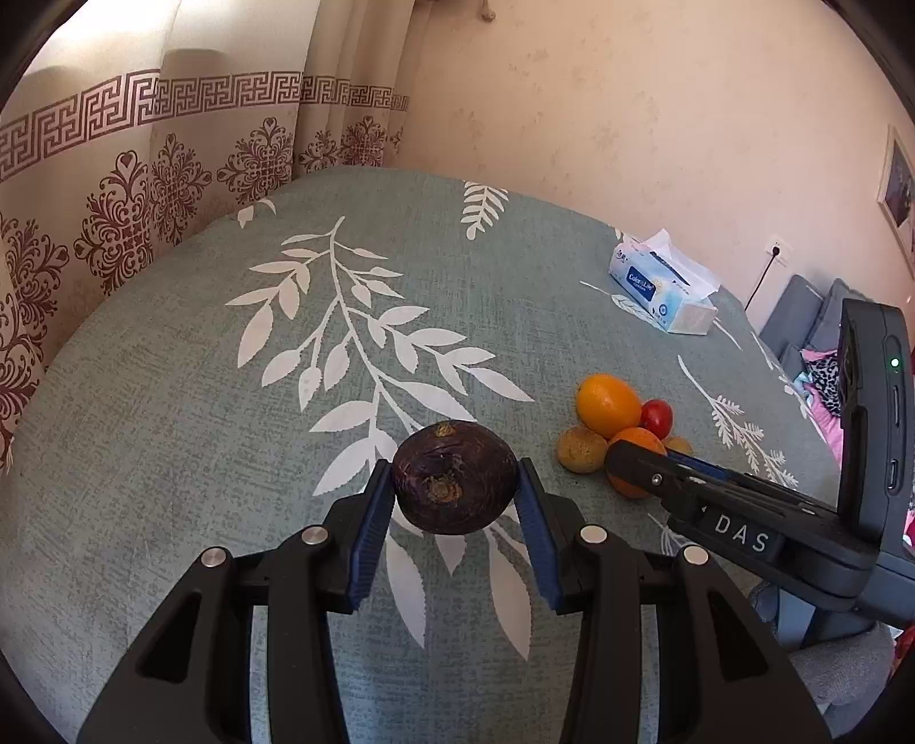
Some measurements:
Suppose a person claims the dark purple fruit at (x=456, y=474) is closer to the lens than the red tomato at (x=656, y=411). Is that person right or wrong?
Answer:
Right.
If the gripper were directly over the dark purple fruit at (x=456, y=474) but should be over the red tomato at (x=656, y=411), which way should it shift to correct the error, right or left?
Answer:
Right.
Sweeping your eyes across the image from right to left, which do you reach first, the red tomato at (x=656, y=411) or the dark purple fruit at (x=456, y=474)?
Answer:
The red tomato.
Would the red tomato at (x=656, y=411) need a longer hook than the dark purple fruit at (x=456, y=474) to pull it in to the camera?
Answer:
Yes.
